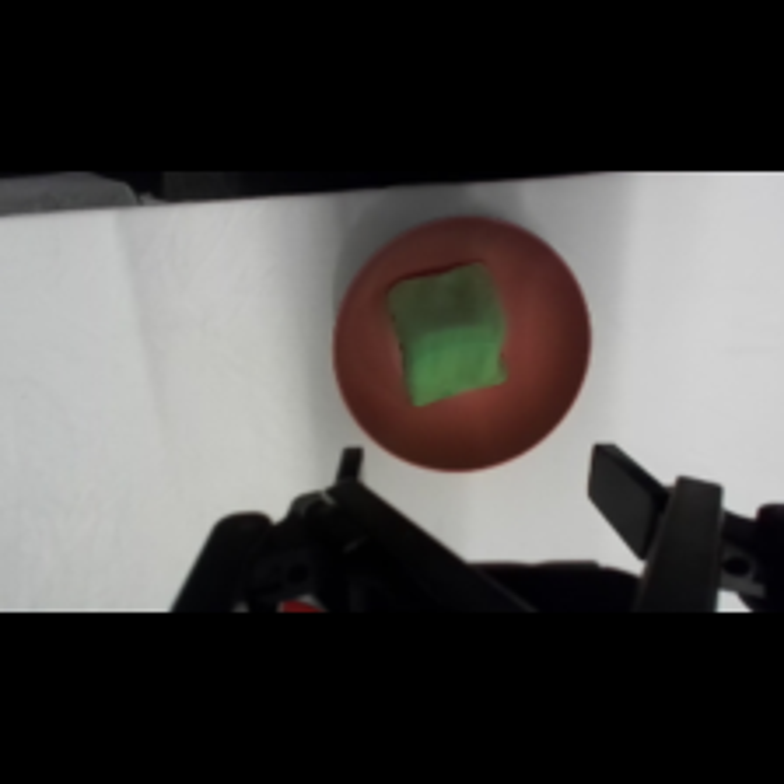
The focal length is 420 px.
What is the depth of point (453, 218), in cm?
26.6
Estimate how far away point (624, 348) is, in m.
0.349
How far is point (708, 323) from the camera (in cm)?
34.8
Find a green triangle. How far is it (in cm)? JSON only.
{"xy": [449, 337], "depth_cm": 29.3}
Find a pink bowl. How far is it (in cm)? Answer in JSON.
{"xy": [547, 414], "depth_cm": 30.7}
